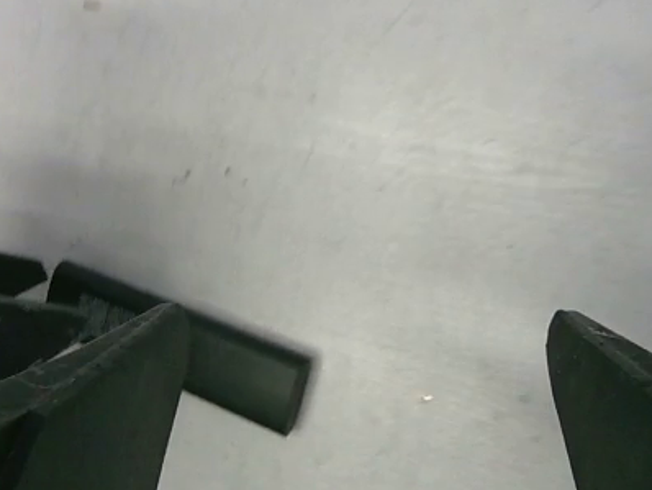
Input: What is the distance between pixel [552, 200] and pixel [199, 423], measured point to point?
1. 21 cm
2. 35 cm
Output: 1.
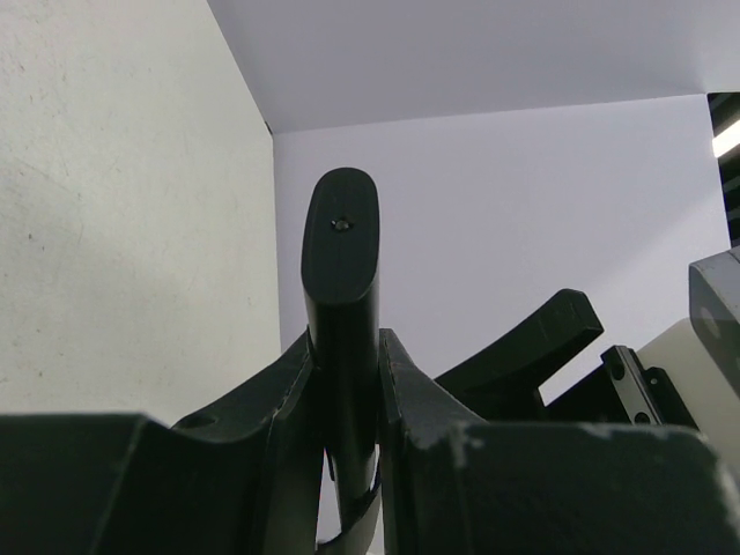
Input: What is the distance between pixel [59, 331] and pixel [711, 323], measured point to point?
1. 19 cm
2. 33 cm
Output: 2.
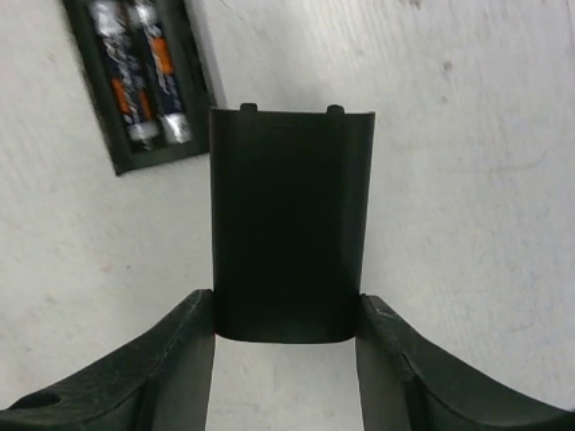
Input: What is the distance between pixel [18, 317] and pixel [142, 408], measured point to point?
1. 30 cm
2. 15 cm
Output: 2.
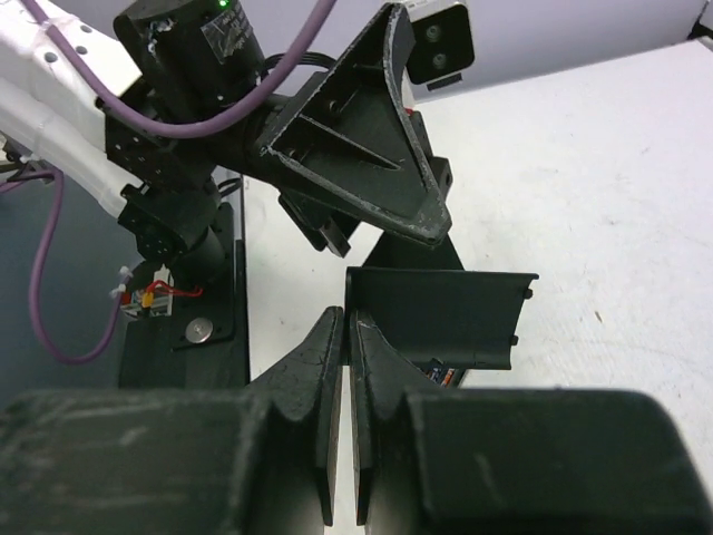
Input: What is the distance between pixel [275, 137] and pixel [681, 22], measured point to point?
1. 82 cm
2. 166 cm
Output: 1.
